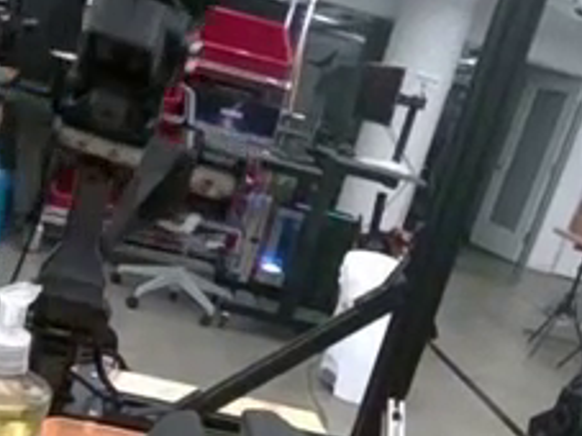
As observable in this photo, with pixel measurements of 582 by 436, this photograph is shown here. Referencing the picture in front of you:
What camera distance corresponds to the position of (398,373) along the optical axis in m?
0.919

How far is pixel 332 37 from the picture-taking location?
199.45 inches

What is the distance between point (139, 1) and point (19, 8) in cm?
451.6

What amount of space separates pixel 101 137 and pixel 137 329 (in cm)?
331.3

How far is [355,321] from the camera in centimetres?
89.5

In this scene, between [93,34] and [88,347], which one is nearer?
[93,34]

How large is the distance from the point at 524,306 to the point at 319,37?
216.7 centimetres

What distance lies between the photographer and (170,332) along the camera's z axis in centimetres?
381.4

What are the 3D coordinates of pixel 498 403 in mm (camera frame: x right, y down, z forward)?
(976, 901, 4124)

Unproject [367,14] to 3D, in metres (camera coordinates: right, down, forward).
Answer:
(0.427, -1.210, 5.303)

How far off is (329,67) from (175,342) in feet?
6.359

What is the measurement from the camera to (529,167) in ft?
19.185

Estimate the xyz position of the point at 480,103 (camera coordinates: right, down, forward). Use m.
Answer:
(0.181, -0.109, 0.878)

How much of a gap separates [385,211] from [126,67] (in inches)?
160.56

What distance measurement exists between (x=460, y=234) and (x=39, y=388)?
1.833 ft

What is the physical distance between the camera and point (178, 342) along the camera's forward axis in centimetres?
372.6

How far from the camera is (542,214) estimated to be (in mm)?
5850

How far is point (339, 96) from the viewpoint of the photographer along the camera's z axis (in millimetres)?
4763

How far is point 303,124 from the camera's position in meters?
4.674
